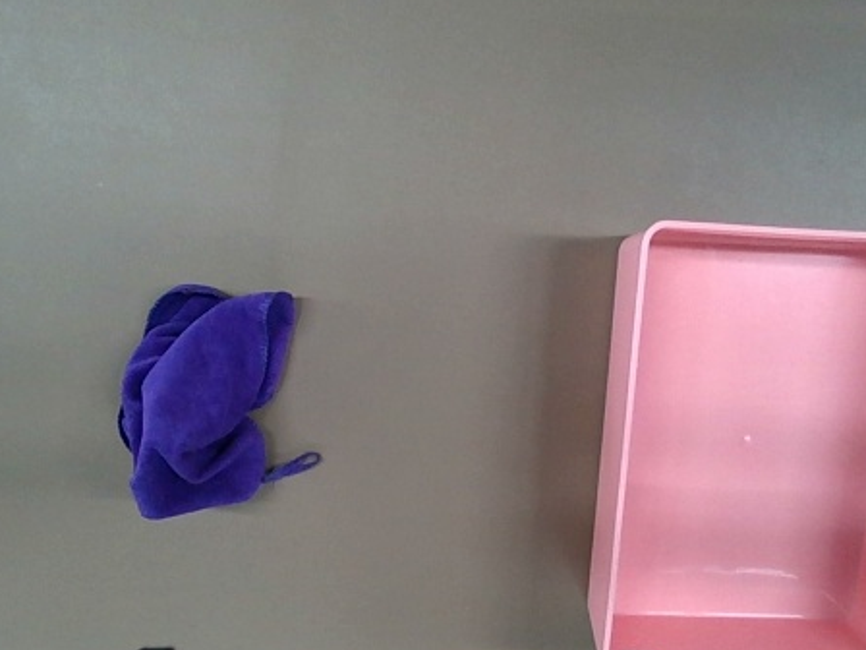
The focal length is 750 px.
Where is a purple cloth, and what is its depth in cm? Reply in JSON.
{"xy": [203, 399], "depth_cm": 50.5}
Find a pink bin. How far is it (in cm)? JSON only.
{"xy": [606, 509], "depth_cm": 53.2}
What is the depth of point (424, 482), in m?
0.582
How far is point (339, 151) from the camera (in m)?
0.529
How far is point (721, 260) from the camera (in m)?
0.545
